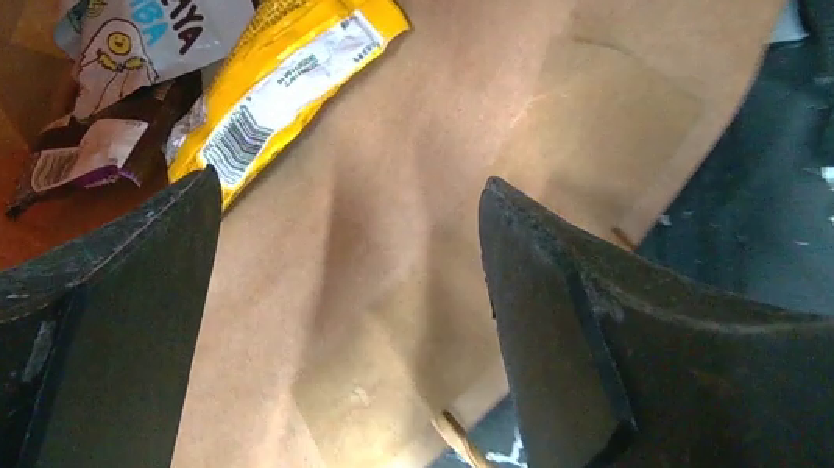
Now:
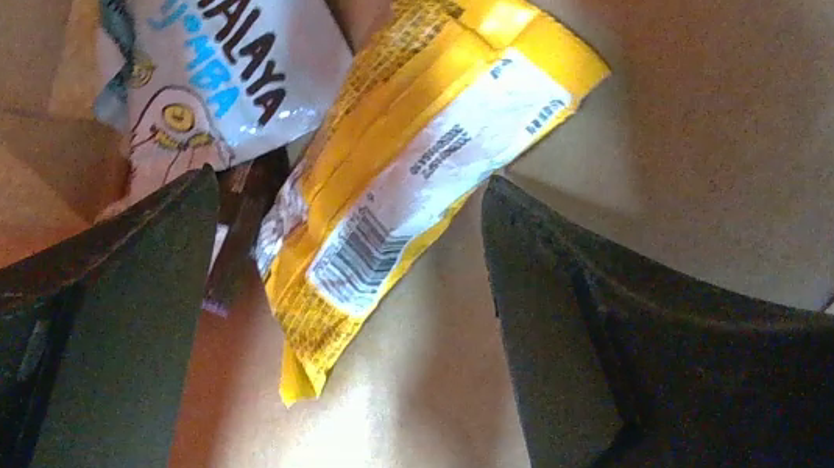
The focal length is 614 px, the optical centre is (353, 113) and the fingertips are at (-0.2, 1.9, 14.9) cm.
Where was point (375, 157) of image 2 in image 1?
[257, 72]
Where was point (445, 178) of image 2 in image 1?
[298, 88]
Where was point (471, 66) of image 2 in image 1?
[330, 18]
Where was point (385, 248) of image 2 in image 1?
[254, 135]
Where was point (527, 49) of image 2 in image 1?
[366, 10]
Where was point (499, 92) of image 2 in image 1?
[342, 36]
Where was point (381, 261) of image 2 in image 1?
[250, 145]
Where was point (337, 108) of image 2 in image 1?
[239, 41]
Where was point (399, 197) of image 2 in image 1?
[268, 99]
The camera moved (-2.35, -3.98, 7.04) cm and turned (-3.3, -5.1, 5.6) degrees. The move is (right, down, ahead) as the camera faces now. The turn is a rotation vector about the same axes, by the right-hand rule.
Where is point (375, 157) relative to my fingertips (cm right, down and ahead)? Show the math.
Match in image 1: (257, 72)
Lens distortion: small
With the camera's turn undone = (257, 72) rotated by (3.3, 5.1, -5.6) degrees = (307, 44)
Parallax in y = 44 - 157 = -113 px
Pixels from centre = 44 - 113 = -69 px
Depth = (focal length × move down - pixels from centre × move ahead) / parallax = (614 × (-3.98) - (-69) × 7.04) / (-113) = (-2443.72 - (-485.76)) / (-113) = -1957.96 / (-113) = 17.3 cm
Right of the camera = (x - centre x) × depth / focal length = (375 - 353) × 17.3 / 614 = 0.6 cm
Down from the camera = (y - centre y) × depth / focal length = (157 - 113) × 17.3 / 614 = 1.2 cm
From the fingertips = (right, down, depth) - fingertips = (0.6, 1.2, 17.3) - (-0.2, 1.9, 14.9) = (0.8, -0.7, 2.4) cm
Between the fingers? no
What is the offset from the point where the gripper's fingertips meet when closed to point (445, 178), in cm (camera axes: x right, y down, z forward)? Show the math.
Match in image 1: (298, 88)
Lens distortion: small
With the camera's turn undone = (298, 88) rotated by (3.3, 5.1, -5.6) degrees = (349, 55)
Parallax in y = 55 - 178 = -123 px
Pixels from centre = 55 - 113 = -58 px
Depth = (focal length × move down - pixels from centre × move ahead) / parallax = (614 × (-3.98) - (-58) × 7.04) / (-123) = (-2443.72 - (-408.32)) / (-123) = -2035.4 / (-123) = 16.5 cm
Right of the camera = (x - centre x) × depth / focal length = (445 - 353) × 16.5 / 614 = 2.5 cm
Down from the camera = (y - centre y) × depth / focal length = (178 - 113) × 16.5 / 614 = 1.7 cm
From the fingertips = (right, down, depth) - fingertips = (2.5, 1.7, 16.5) - (-0.2, 1.9, 14.9) = (2.7, -0.2, 1.6) cm
Between the fingers? maybe
